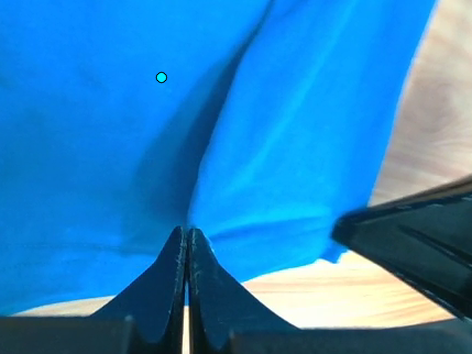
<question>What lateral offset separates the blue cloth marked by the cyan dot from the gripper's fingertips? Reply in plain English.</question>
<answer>Roughly 0.4 in left for the blue cloth marked by the cyan dot.</answer>
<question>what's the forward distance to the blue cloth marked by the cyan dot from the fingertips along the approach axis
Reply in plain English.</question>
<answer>It's 1.8 in.</answer>
